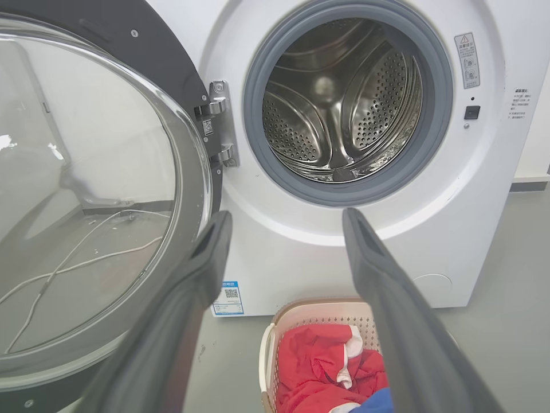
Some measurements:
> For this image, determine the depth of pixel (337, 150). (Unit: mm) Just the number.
822
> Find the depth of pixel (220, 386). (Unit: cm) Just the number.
57.7
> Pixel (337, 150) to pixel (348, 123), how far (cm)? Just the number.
8.4
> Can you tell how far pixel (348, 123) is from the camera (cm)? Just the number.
80.0
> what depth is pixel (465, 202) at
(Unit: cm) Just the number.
48.6
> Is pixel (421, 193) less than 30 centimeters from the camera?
No
